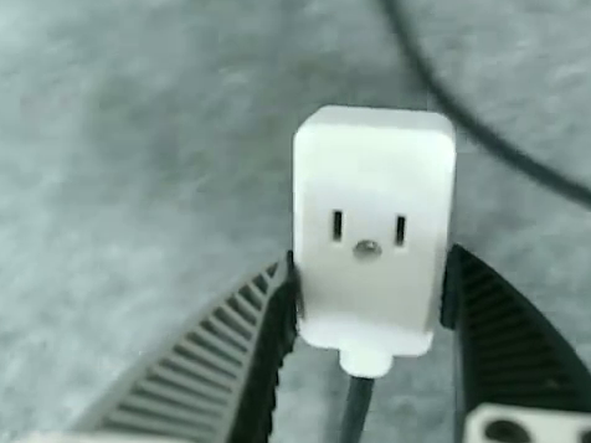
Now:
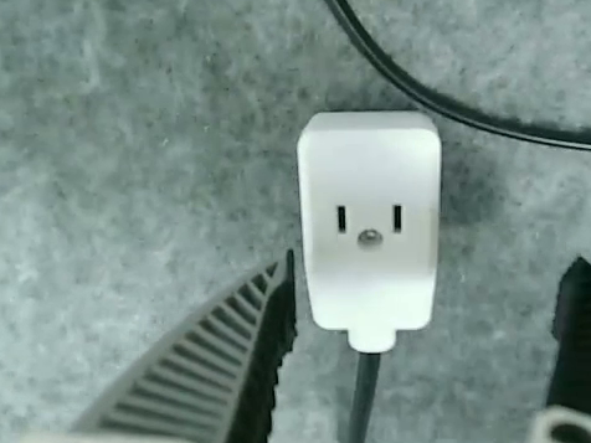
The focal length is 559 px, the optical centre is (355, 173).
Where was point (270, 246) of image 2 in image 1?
hidden
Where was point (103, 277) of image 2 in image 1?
[127, 201]
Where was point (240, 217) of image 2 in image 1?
[280, 167]
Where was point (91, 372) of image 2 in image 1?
[86, 302]
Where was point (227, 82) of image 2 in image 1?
[304, 22]
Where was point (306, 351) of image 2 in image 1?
hidden
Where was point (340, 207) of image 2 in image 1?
moved
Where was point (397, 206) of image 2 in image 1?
moved
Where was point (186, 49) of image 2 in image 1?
out of view
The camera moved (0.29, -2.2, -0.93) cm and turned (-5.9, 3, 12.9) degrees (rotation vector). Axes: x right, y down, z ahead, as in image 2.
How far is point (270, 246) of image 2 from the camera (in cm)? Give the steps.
Same point in image 1: hidden, so can't triangulate
Depth: about 14.9 cm
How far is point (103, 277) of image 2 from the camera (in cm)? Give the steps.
Same point in image 1: (127, 201)
Lens distortion: small
With the camera's turn undone = (127, 201) rotated by (5.9, -3, -12.9) degrees = (99, 198)
Disparity in y = 198 - 277 = -79 px
Pixels from centre = 198 - 173 = 25 px
Depth = (focal length * move down - pixels from centre * move ahead) / disparity = (559 * (-2.2) - 25 * (-0.93)) / (-79) = (-1229.8 - (-23.25)) / (-79) = -1206.55 / (-79) = 15.3 cm
